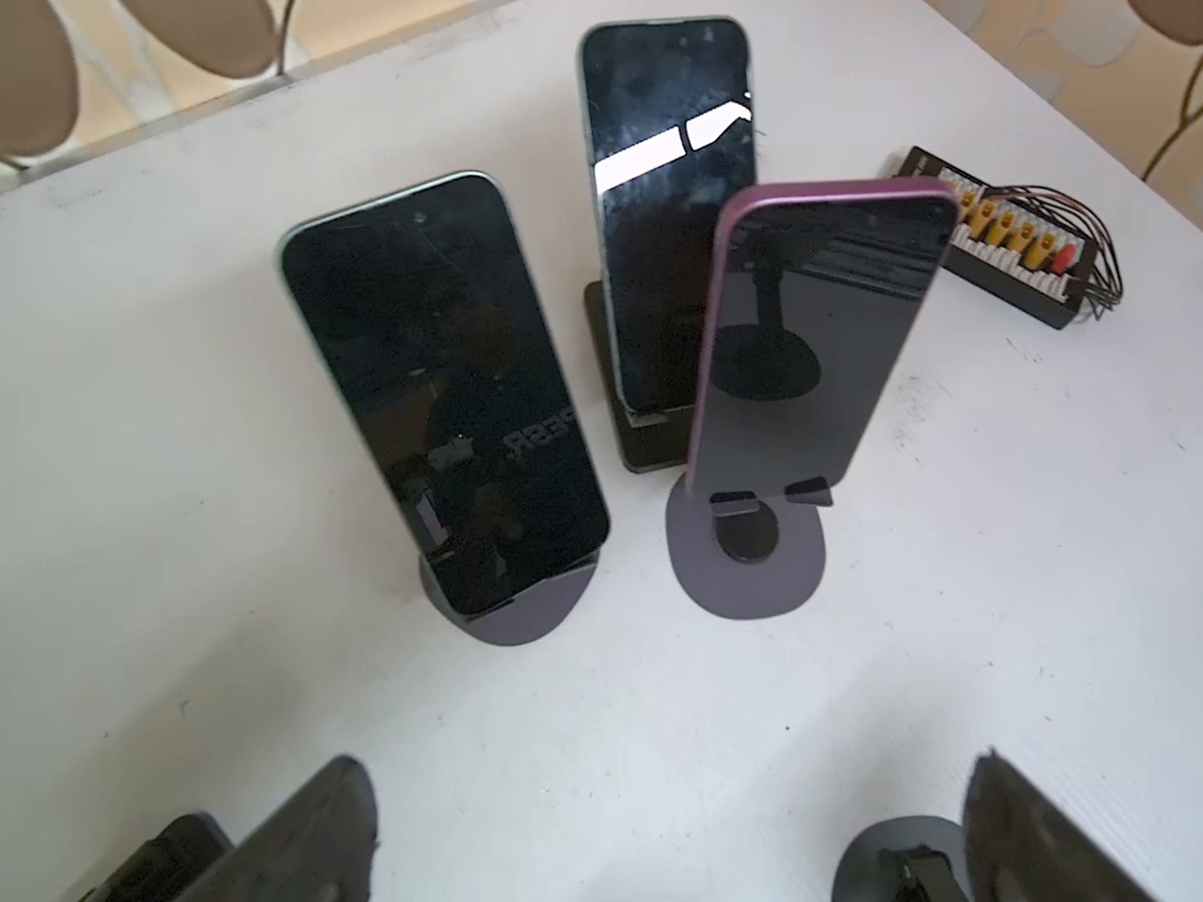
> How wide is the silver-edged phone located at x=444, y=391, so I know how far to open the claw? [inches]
Best guess: 2.8 in.
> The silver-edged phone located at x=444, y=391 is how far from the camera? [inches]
Around 8.9 in.
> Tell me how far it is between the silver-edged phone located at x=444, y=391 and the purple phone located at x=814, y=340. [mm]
Estimated: 126 mm.
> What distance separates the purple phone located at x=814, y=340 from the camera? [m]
About 0.221 m.
